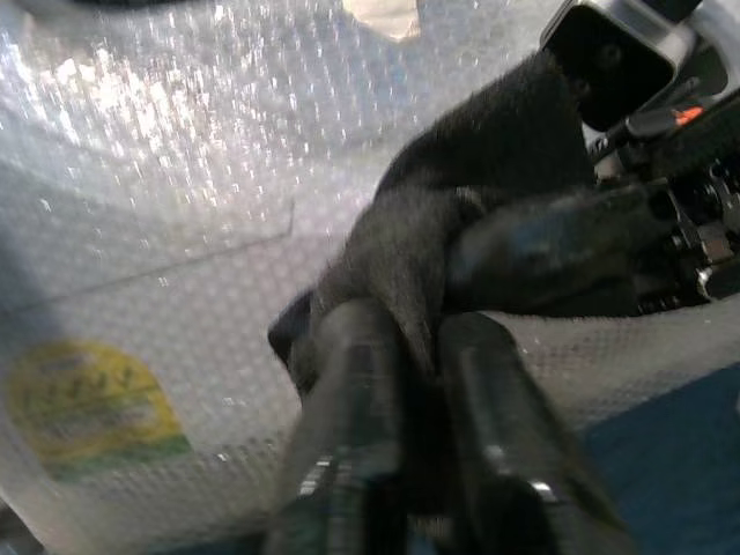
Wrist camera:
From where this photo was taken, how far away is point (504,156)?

Approximately 0.132 meters.

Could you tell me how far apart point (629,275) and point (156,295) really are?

Approximately 0.199 meters.

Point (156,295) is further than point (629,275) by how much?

Approximately 0.097 meters.

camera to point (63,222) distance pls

Approximately 0.213 meters.

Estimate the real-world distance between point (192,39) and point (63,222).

Approximately 0.101 meters.

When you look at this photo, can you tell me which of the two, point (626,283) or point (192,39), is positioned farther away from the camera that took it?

Point (192,39).

